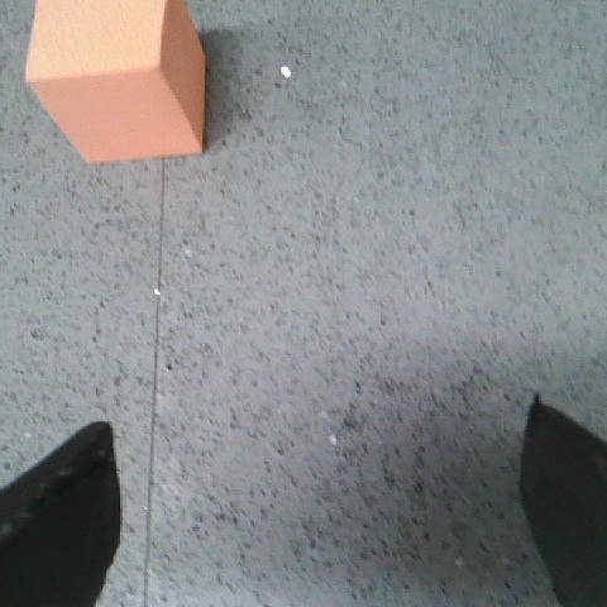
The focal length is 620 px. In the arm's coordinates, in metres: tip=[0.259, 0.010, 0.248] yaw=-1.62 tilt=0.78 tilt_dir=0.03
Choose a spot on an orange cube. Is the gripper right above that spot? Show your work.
Orange cube: pixel (116, 66)
Spot straight below the gripper: (353, 516)
Gap right in the picture ~ -0.088 m
Gap up in the picture ~ 0.175 m
Picture right, in the arm's axes = (cos(yaw), sin(yaw)) = (cos(-1.62), sin(-1.62)) = (-0.049, -0.999)
Picture up, in the arm's axes = (-sin(yaw), cos(yaw)) = (0.999, -0.049)
Move = gap right * picture right + gap up * picture up = -0.088 * (-0.049, -0.999) + 0.175 * (0.999, -0.049) = (0.179, 0.079) m
New position = tip + move = (0.259, 0.010) + (0.179, 0.079) = (0.438, 0.089) m
Distance to move = sqrt(0.179**2 + 0.079**2) = 0.196 m
Lined up (within 0.02 m)? 0.196 >= 0.02, so no
